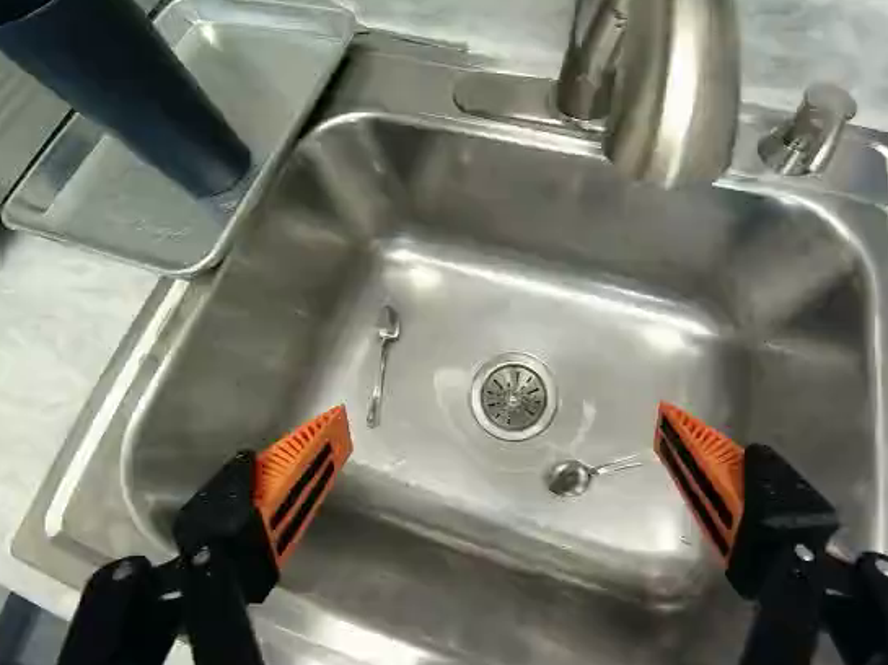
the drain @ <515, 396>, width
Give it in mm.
approx. 106 millimetres
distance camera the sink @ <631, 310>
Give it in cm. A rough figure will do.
approx. 52 centimetres
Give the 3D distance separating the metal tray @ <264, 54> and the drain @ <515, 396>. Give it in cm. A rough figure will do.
approx. 49 centimetres
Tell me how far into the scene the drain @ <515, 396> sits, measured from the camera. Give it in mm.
approx. 501 millimetres
